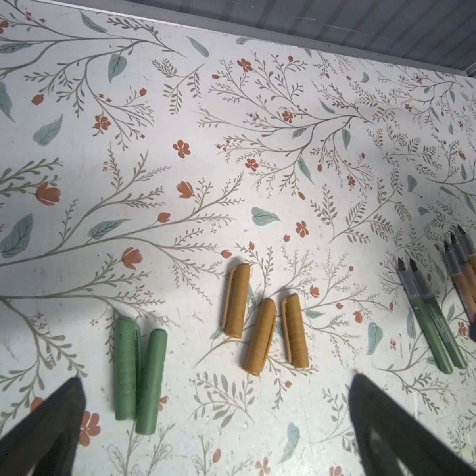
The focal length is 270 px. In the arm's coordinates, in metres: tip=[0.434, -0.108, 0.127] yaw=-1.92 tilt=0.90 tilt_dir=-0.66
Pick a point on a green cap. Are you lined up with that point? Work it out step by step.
Green cap: at (147, 410)
Where the gripper would land if it went straight down: (163, 371)
Offset right in the image: about -0.009 m
Offset up in the image: about -0.020 m
Image right, in the arm's axes = (cos(yaw), sin(yaw)) = (cos(-1.92), sin(-1.92)) = (-0.342, -0.940)
Image up, in the arm's axes = (-sin(yaw), cos(yaw)) = (0.940, -0.342)
Move = offset right * image right + offset up * image up = -0.009 * (-0.342, -0.940) + (-0.020) * (0.940, -0.342) = (-0.016, 0.015) m
Target = tip + move = (0.434, -0.108) + (-0.016, 0.015) = (0.418, -0.093) m
Length of the move = sqrt((-0.016)^2 + 0.015^2) = 0.022 m
Lined up (within 0.02 m)? 0.022 >= 0.02, so no
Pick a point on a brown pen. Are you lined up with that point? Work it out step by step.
Brown pen: at (475, 260)
Where the gripper would land if it went straight down: (163, 371)
Offset right in the image: about 0.410 m
Offset up in the image: about 0.114 m
Image right, in the arm's axes = (cos(yaw), sin(yaw)) = (cos(-1.92), sin(-1.92)) = (-0.342, -0.940)
Image up, in the arm's axes = (-sin(yaw), cos(yaw)) = (0.940, -0.342)
Move = offset right * image right + offset up * image up = 0.410 * (-0.342, -0.940) + 0.114 * (0.940, -0.342) = (-0.033, -0.424) m
Target = tip + move = (0.434, -0.108) + (-0.033, -0.424) = (0.401, -0.532) m
Length of the move = sqrt((-0.033)^2 + (-0.424)^2) = 0.425 m
Lined up (within 0.02 m)? 0.425 >= 0.02, so no
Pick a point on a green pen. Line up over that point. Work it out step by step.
Green pen: at (422, 286)
Where the gripper would land if it went straight down: (163, 371)
Offset right in the image: about 0.288 m
Offset up in the image: about 0.073 m
Image right, in the arm's axes = (cos(yaw), sin(yaw)) = (cos(-1.92), sin(-1.92)) = (-0.342, -0.940)
Image up, in the arm's axes = (-sin(yaw), cos(yaw)) = (0.940, -0.342)
Move = offset right * image right + offset up * image up = 0.288 * (-0.342, -0.940) + 0.073 * (0.940, -0.342) = (-0.030, -0.296) m
Target = tip + move = (0.434, -0.108) + (-0.030, -0.296) = (0.404, -0.404) m
Length of the move = sqrt((-0.030)^2 + (-0.296)^2) = 0.298 m
Lined up to begin with (within 0.02 m)? 0.298 >= 0.02, so no
